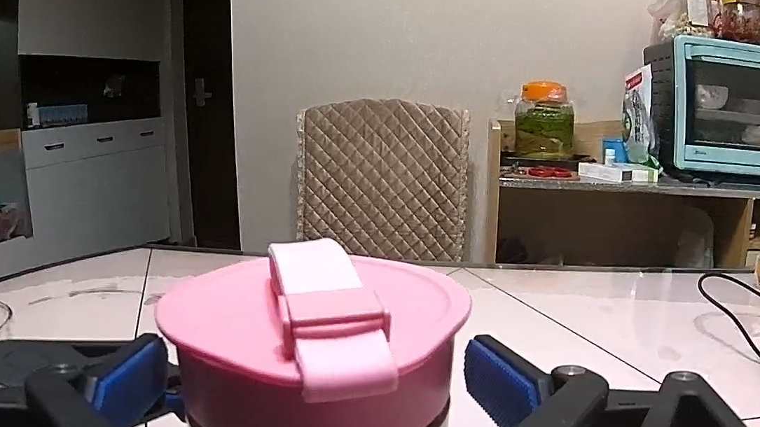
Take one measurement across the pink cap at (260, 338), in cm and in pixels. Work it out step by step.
Actual size ≈ 7.6 cm
Endpoints: (156, 313), (449, 384)
Size in pixels = √((449 − 156)² + (384 − 313)²) = 301 px
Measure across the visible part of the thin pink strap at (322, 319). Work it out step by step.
Actual size ≈ 2.2 cm
Endpoints: (282, 326), (385, 309)
Size in pixels = √((385 − 282)² + (326 − 309)²) = 104 px
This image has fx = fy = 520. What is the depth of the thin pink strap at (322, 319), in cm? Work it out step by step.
Distance = focal length × actual size ÷ size in pixels = 520 × 2.2 ÷ 104 = 11.0 cm
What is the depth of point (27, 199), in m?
2.131
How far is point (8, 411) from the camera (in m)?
0.085
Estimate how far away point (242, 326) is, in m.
0.122
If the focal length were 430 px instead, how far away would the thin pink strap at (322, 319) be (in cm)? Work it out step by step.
Distance = focal length × actual size ÷ size in pixels = 430 × 2.2 ÷ 104 = 9.1 cm
